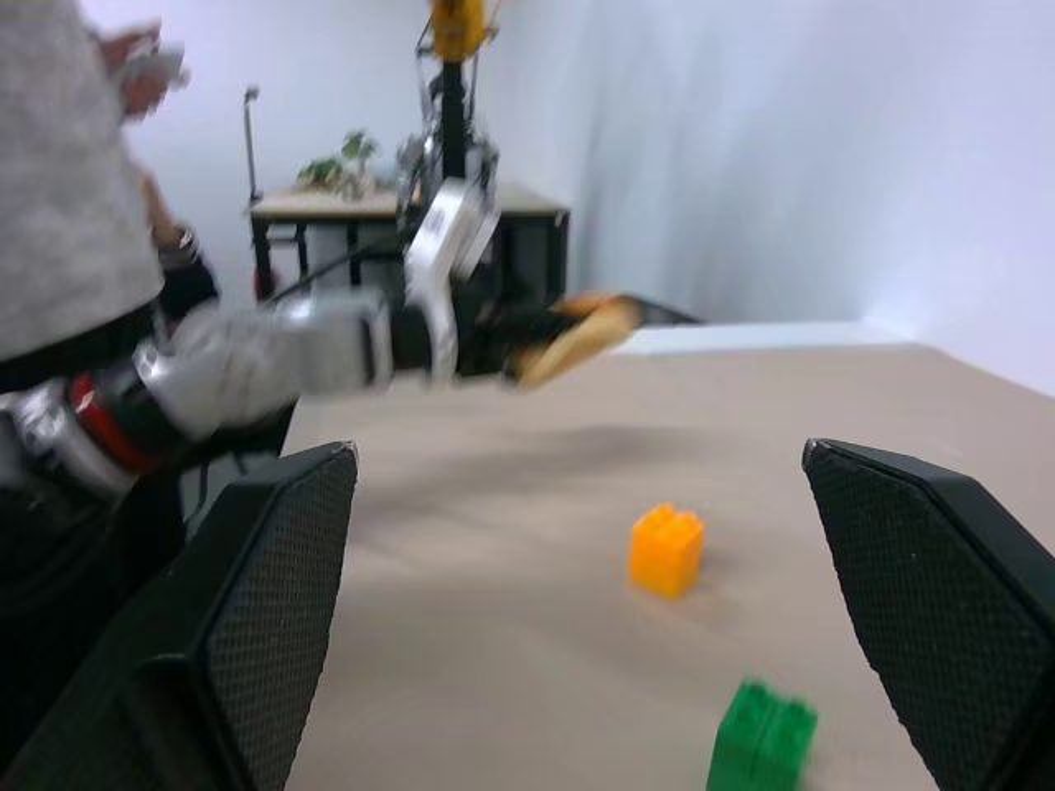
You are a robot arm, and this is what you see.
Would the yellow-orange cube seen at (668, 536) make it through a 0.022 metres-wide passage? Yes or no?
no
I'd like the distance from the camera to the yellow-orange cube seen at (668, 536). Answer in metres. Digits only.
0.358
